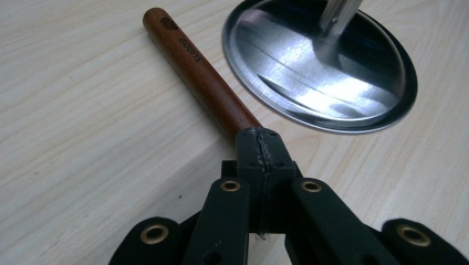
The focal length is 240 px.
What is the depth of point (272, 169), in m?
0.08
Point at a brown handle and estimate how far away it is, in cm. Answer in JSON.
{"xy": [235, 118], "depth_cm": 10.6}
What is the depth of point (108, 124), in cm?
12.9
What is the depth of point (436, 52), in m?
0.21
